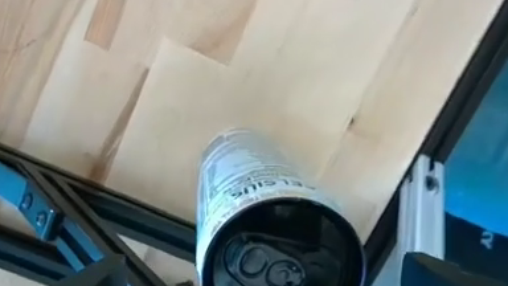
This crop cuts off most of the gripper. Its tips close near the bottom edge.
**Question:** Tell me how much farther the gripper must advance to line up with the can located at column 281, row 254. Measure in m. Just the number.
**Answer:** 0.029

